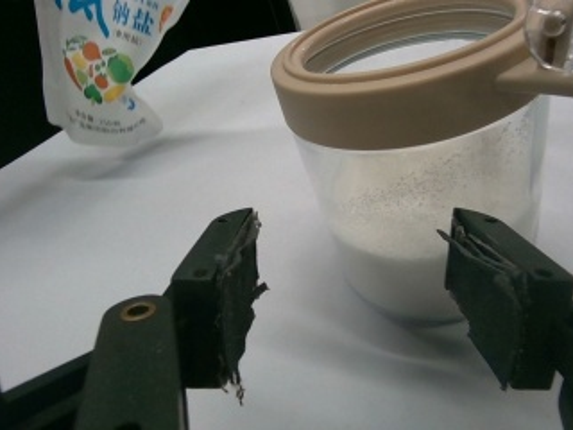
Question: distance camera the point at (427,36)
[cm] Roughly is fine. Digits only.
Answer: 14

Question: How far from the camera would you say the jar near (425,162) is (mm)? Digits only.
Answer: 94

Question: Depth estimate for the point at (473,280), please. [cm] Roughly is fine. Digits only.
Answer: 8

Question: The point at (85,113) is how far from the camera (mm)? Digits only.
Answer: 320

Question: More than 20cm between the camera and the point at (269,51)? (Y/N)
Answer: Y.

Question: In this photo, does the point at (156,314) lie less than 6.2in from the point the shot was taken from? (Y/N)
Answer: Y.

